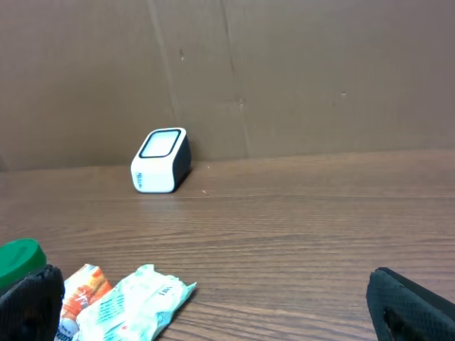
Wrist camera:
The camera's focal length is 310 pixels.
As the camera sees it, on which side, left or right, is the green-lidded jar free to be touched without a sideways swipe also catching the small orange packet at column 86, row 284?
(a) left
(b) right
-> (a) left
Which side of the green-lidded jar would I tap, right or left as seen in the image, to move it farther from the small orange packet at column 86, row 284?
(a) left
(b) right
-> (b) right
